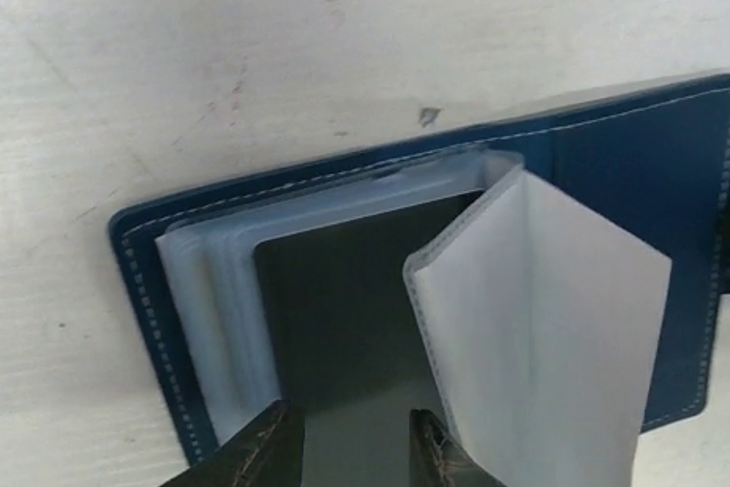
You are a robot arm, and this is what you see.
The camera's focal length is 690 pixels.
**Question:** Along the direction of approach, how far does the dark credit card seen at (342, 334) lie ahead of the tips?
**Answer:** 26 mm.

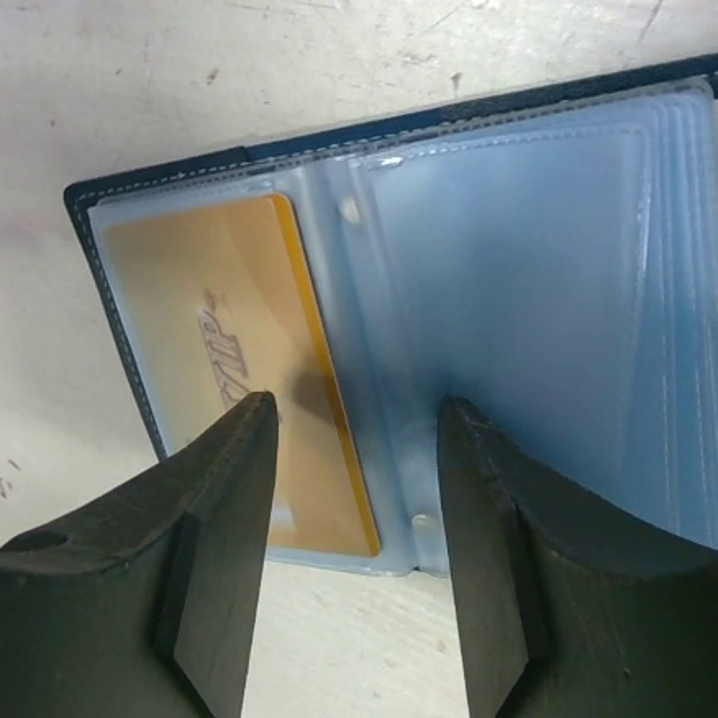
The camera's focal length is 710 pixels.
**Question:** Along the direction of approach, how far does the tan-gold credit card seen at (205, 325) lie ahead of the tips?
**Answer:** 24 mm.

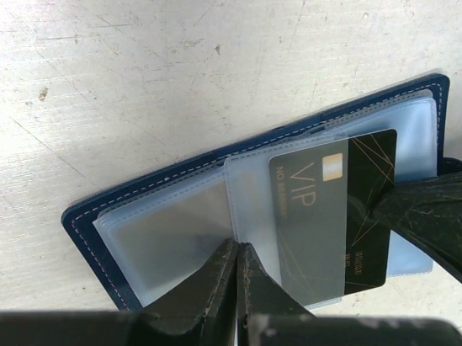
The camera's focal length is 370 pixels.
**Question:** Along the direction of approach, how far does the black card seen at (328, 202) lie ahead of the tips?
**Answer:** 17 mm.

